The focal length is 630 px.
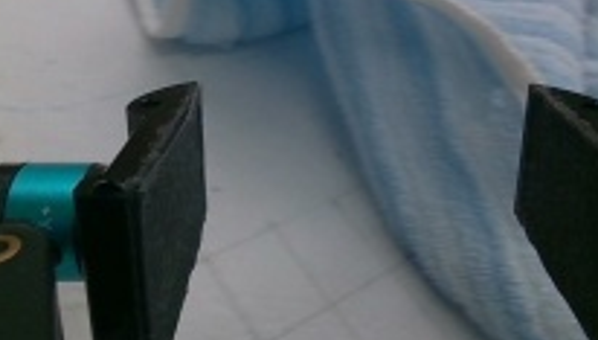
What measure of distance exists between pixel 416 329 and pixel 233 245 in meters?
0.047

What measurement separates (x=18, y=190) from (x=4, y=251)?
1.2 cm

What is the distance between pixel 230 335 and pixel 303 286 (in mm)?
21

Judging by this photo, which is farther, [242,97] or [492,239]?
[242,97]

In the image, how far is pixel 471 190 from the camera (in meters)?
0.162

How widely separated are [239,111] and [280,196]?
3.2cm

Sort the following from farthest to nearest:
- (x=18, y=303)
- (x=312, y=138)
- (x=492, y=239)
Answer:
(x=312, y=138) → (x=492, y=239) → (x=18, y=303)

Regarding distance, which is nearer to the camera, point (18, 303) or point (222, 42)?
point (18, 303)

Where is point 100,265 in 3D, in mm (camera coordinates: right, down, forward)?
(-22, 11, 73)

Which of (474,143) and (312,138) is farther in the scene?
(312,138)

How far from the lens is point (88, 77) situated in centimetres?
17.8

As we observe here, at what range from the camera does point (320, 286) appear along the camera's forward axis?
152mm

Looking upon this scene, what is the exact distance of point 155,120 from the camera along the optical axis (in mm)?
88

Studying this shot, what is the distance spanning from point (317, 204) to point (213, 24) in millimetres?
67

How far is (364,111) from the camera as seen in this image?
0.570 feet

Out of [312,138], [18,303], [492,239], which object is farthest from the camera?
[312,138]

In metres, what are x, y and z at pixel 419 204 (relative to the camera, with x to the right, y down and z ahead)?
(0.031, 0.009, 0.164)

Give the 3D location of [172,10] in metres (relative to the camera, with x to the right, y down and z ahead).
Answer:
(-0.038, -0.049, 0.188)

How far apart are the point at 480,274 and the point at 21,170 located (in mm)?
111

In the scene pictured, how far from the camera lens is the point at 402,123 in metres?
0.170

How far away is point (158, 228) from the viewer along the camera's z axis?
77 mm

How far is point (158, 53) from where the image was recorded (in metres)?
0.191

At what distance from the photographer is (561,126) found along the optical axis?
0.086m
